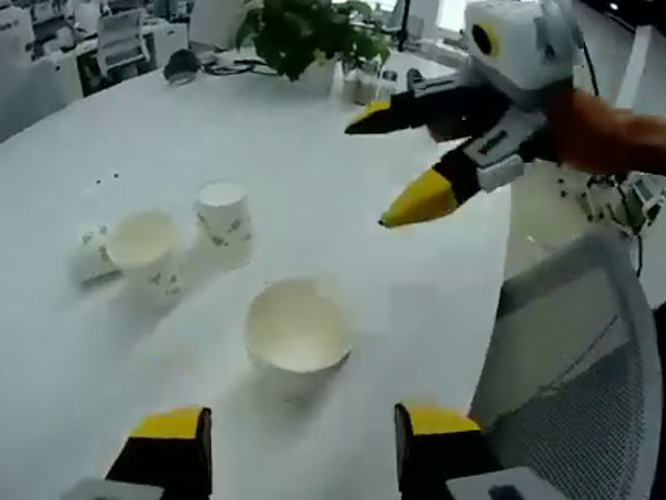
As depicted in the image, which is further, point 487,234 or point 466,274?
point 487,234

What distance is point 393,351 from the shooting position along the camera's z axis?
12.24 inches

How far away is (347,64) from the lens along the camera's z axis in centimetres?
77.4

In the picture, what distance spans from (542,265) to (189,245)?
0.461 meters

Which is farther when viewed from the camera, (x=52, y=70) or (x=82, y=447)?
(x=52, y=70)

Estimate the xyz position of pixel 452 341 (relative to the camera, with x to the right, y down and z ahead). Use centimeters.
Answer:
(13.4, 9.9, 33.0)

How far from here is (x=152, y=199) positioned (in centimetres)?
41.5

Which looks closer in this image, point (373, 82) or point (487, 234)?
point (487, 234)

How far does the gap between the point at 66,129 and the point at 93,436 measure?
773 mm

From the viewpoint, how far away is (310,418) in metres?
0.251

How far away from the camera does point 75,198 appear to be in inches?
15.55

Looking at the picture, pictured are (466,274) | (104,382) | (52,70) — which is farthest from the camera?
(52,70)

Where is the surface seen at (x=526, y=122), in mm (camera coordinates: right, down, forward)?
(128, -83, 170)

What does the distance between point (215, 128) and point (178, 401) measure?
1.772 ft

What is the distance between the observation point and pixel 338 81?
36.97 inches

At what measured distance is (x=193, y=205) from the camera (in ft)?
1.371

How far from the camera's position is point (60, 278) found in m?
0.291

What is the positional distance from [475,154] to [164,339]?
0.307m

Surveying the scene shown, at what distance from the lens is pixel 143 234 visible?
10.15 inches

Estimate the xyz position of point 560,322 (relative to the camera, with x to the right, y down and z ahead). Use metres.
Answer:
(0.282, 0.085, 0.315)

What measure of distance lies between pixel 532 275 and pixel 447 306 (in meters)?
0.144

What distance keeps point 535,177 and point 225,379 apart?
134.05 inches

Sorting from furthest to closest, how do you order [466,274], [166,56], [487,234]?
[166,56] → [487,234] → [466,274]
